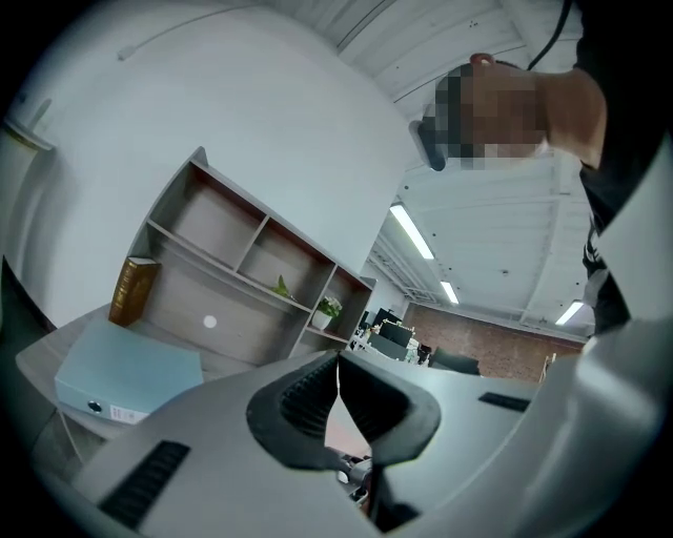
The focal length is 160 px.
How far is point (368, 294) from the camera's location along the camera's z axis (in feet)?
2.463

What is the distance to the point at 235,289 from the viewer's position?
1.754 ft

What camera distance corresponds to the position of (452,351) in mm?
3690

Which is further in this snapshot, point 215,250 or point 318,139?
point 318,139

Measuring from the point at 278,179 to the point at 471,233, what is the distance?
2.609 m

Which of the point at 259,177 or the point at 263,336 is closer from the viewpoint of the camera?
the point at 259,177

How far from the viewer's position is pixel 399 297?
5410mm

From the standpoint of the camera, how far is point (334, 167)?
720mm

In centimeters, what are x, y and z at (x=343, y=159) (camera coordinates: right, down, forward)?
(4.2, -60.6, 74.1)

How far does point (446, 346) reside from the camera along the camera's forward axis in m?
3.903

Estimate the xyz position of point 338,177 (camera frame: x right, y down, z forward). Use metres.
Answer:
(0.013, -0.487, 0.736)

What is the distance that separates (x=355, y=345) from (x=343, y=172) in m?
2.900

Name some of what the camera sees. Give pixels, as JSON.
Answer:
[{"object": "blue binder", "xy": [133, 368]}]

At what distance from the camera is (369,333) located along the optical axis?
9.493ft

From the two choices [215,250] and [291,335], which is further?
[291,335]

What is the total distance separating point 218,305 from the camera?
19.80 inches

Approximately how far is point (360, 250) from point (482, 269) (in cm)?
301.0

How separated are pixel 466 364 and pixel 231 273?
2.453 meters
